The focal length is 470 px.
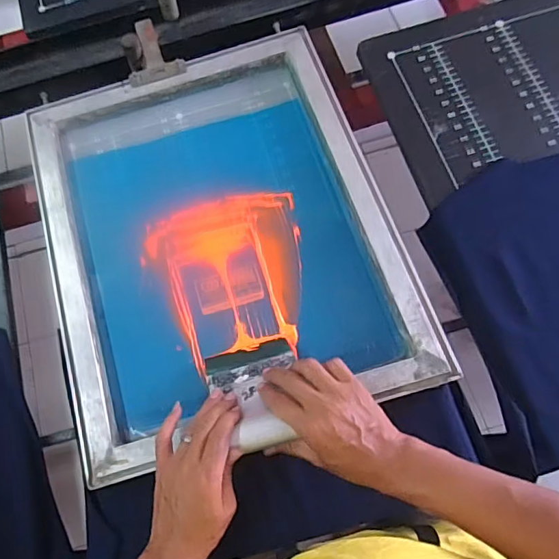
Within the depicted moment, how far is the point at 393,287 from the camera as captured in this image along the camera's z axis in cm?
56.0

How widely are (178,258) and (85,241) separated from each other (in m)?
0.133

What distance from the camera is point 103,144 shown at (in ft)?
2.126

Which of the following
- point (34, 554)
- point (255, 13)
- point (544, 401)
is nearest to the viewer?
point (34, 554)

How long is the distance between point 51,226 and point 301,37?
429 mm

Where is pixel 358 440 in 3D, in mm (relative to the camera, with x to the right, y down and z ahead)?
(69, 146, 436)

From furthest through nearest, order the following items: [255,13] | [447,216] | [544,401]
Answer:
[255,13] > [447,216] > [544,401]

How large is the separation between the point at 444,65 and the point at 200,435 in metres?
0.587

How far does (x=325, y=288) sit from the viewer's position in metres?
0.585

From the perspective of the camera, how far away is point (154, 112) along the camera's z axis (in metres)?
0.655

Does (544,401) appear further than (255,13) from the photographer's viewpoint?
No

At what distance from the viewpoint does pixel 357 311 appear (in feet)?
1.889

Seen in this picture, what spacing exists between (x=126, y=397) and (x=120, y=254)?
183 millimetres

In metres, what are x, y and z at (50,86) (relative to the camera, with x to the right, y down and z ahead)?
(-0.341, -0.286, 0.669)

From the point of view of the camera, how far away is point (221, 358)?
0.546 metres

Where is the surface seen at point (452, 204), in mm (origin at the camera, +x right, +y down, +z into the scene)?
(213, -93, 626)

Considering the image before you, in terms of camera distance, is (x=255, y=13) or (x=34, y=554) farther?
(x=255, y=13)

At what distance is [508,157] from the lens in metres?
0.642

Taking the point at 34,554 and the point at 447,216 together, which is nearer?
the point at 34,554

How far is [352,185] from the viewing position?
60.1 centimetres

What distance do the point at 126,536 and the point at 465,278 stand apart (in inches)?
19.12

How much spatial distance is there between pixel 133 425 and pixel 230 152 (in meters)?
0.377

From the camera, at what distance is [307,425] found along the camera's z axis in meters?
0.445
